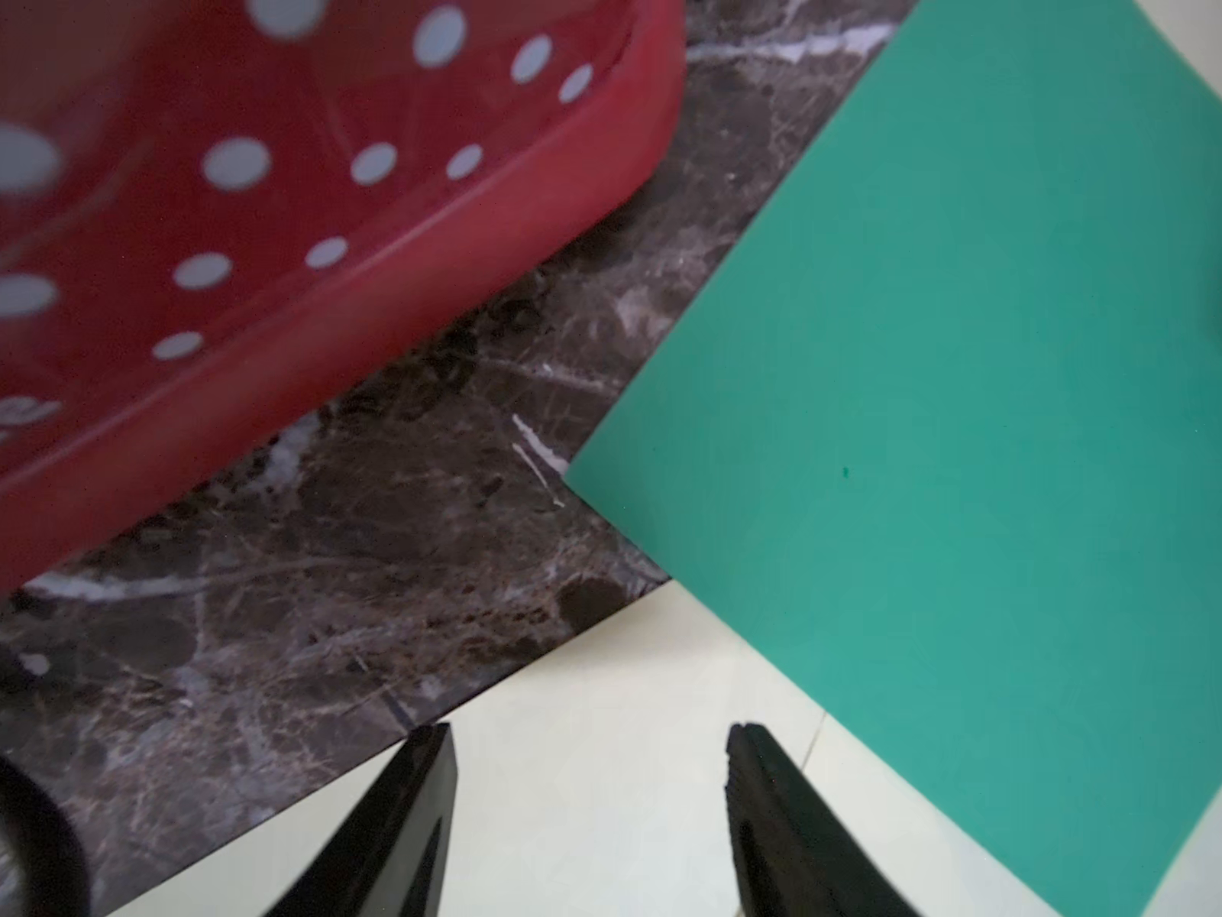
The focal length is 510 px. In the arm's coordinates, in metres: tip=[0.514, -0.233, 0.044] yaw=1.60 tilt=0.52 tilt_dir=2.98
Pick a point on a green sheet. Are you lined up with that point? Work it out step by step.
Green sheet: at (963, 447)
Where the gripper would land: (576, 688)
Gap right in the image ≈ 0.101 m
Gap up in the image ≈ 0.054 m
Image right, in the arm's axes = (cos(yaw), sin(yaw)) = (cos(1.60), sin(1.60)) = (-0.029, 1.000)
Image up, in the arm's axes = (-sin(yaw), cos(yaw)) = (-1.000, -0.029)
Move = gap right × image right + gap up × image up = 0.101 × (-0.029, 1.000) + 0.054 × (-1.000, -0.029) = (-0.057, 0.099) m
Goal = tip + move = (0.514, -0.233) + (-0.057, 0.099) = (0.457, -0.134) m
Length of the move = √((-0.057)² + 0.099²) = 0.114 m
Lined up (within 0.02 m)? 0.114 ≥ 0.02, so no
